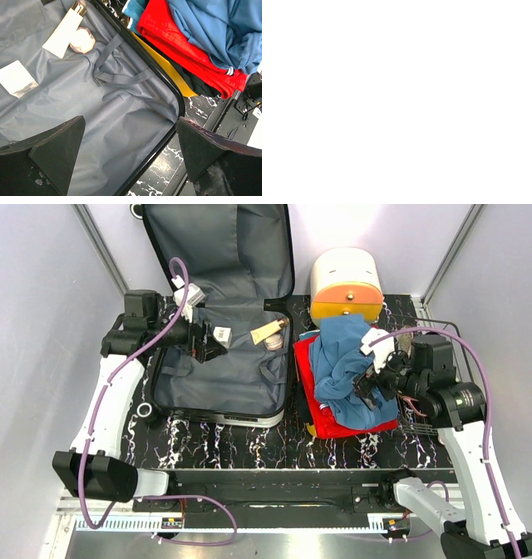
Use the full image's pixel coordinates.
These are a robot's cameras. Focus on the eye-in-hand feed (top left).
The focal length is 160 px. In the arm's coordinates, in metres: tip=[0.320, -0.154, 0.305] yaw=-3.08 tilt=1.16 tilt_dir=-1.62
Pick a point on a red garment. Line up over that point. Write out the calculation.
Red garment: at (180, 37)
Spot straight below the gripper: (103, 135)
Offset right in the picture ≈ 0.132 m
Offset up in the picture ≈ 0.196 m
Picture right, in the arm's axes = (cos(yaw), sin(yaw)) = (cos(-3.08), sin(-3.08)) = (-0.998, -0.062)
Picture up, in the arm's axes = (-sin(yaw), cos(yaw)) = (0.062, -0.998)
Move = offset right × picture right + offset up × picture up = 0.132 × (-0.998, -0.062) + 0.196 × (0.062, -0.998) = (-0.120, -0.204) m
New position = tip + move = (0.320, -0.154) + (-0.120, -0.204) = (0.200, -0.358) m
Distance to move = √((-0.120)² + (-0.204)²) = 0.237 m
Lined up already (within 0.02 m)? 0.237 ≥ 0.02, so no
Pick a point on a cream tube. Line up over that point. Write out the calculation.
Cream tube: at (65, 32)
Spot straight below the gripper: (103, 135)
Offset right in the picture ≈ -0.114 m
Offset up in the picture ≈ 0.247 m
Picture right, in the arm's axes = (cos(yaw), sin(yaw)) = (cos(-3.08), sin(-3.08)) = (-0.998, -0.062)
Picture up, in the arm's axes = (-sin(yaw), cos(yaw)) = (0.062, -0.998)
Move = offset right × picture right + offset up × picture up = -0.114 × (-0.998, -0.062) + 0.247 × (0.062, -0.998) = (0.129, -0.239) m
New position = tip + move = (0.320, -0.154) + (0.129, -0.239) = (0.449, -0.393) m
Distance to move = √(0.129² + (-0.239)²) = 0.272 m
Lined up already (within 0.02 m)? 0.272 ≥ 0.02, so no
